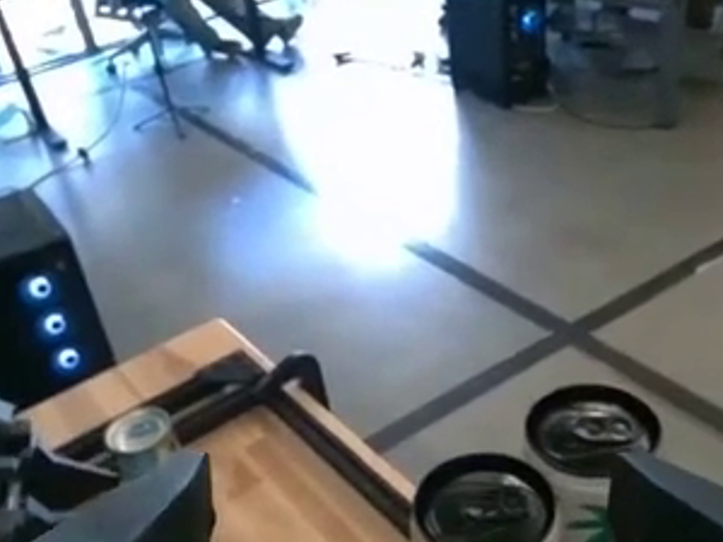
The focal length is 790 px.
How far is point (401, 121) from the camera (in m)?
3.738
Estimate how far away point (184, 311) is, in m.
2.711
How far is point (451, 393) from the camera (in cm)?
215.0
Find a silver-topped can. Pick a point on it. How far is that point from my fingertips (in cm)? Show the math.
Where the fingertips would meet: pixel (432, 500), depth ≈ 10.9 cm
Silver-topped can: pixel (138, 434), depth ≈ 63.2 cm
Forward = object depth − fingertip depth = 63.2 − 10.9 = 52.3 cm
Right of the fingertips ≈ -18.5 cm
Down from the fingertips ≈ 3.6 cm
Distance = √(forward² + right² + down²) = √(52.3² + (-18.5)² + 3.6²) = 55.6 cm
